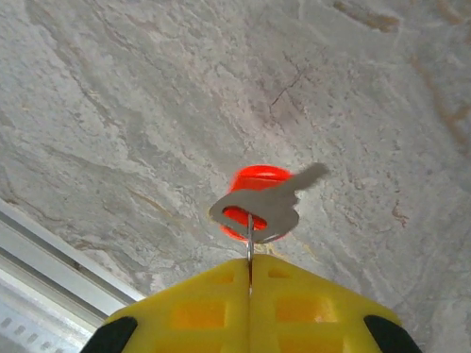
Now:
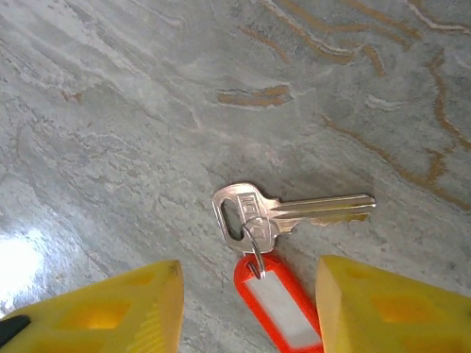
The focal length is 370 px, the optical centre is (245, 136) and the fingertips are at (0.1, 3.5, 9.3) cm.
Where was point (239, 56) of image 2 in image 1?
out of view
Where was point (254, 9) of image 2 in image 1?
out of view
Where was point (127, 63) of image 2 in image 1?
out of view
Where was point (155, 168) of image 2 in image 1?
[227, 37]
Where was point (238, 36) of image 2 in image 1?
out of view
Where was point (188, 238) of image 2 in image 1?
[230, 107]
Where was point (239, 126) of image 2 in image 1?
[338, 34]
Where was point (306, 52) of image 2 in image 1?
[431, 2]
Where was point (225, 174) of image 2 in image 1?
[301, 67]
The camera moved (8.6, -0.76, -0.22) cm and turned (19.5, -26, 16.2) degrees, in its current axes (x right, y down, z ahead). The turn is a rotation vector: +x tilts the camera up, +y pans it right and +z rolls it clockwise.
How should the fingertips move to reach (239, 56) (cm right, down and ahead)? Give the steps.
Match in image 1: out of view, so can't triangulate
Depth by eye ≈ 10.8 cm
Right of the camera = (x - centre x) × depth / focal length = (239 - 245) × 10.8 / 370 = -0.2 cm
Down from the camera = (y - centre y) × depth / focal length = (56 - 136) × 10.8 / 370 = -2.3 cm
Offset = (right, down, depth) - fingertips = (-0.2, -2.3, 10.8) - (0.1, 3.5, 9.3) = (-0.3, -5.8, 1.5) cm
Between the fingers? no
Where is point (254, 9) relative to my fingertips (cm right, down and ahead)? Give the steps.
Match in image 1: out of view, so can't triangulate
Depth by eye ≈ 10.3 cm
Right of the camera = (x - centre x) × depth / focal length = (254 - 245) × 10.3 / 370 = 0.3 cm
Down from the camera = (y - centre y) × depth / focal length = (9 - 136) × 10.3 / 370 = -3.5 cm
Offset = (right, down, depth) - fingertips = (0.3, -3.5, 10.3) - (0.1, 3.5, 9.3) = (0.2, -7.0, 1.0) cm
Between the fingers? no
